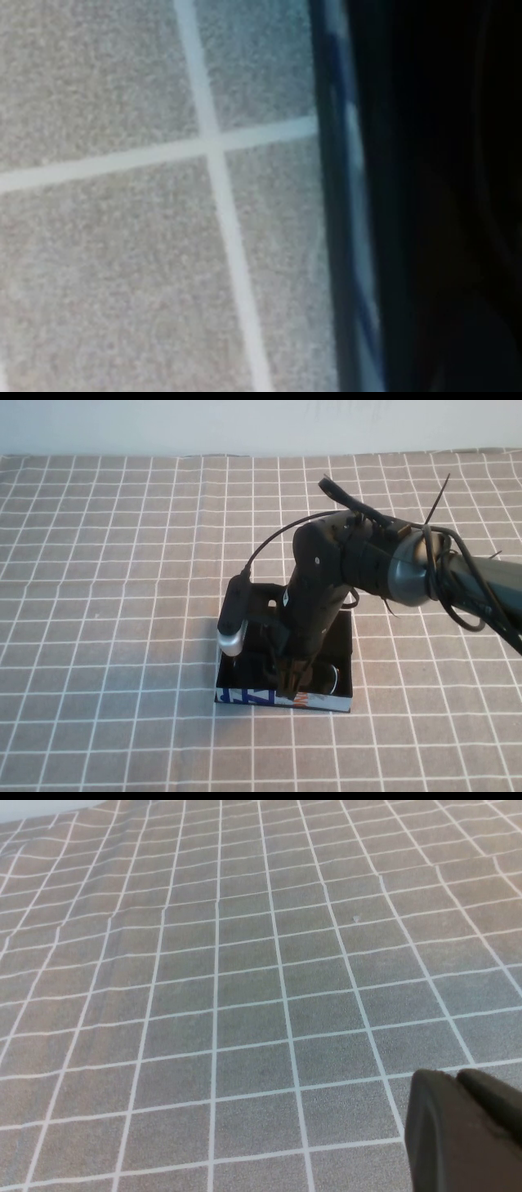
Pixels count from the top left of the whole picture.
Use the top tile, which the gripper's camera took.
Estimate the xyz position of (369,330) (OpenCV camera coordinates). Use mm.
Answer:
(16, 19, 136)

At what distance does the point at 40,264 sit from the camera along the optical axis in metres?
0.140

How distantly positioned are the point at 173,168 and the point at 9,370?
4.0 cm

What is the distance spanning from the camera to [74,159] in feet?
0.450

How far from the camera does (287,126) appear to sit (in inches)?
5.36

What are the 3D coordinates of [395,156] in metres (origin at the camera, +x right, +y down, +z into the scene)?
(0.019, -0.006, 0.130)

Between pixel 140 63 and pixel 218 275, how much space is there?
0.109 ft

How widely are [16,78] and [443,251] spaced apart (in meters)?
0.065

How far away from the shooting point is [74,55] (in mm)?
134

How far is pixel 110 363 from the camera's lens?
0.143 metres

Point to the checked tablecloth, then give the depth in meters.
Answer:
[55, 147], 0.137 meters

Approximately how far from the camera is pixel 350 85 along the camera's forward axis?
0.129 m

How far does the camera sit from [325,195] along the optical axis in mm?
138

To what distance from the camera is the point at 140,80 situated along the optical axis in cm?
13.5

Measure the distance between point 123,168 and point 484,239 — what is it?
0.053 m
